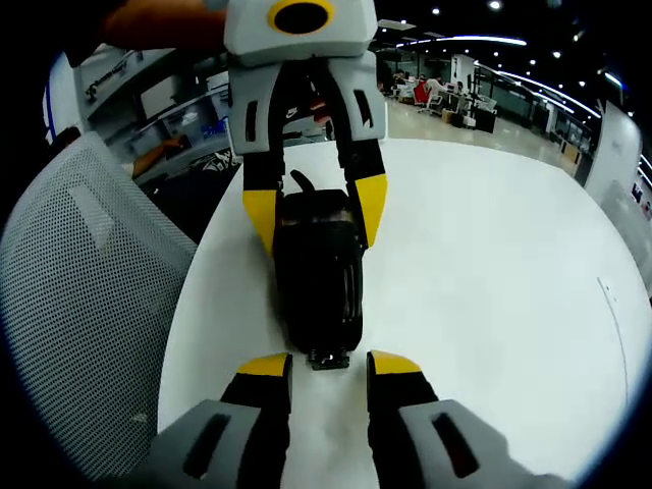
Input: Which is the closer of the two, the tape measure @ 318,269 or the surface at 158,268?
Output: tape measure @ 318,269
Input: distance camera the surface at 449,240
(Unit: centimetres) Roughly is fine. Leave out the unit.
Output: 20
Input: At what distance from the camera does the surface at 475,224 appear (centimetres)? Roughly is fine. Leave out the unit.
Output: 21
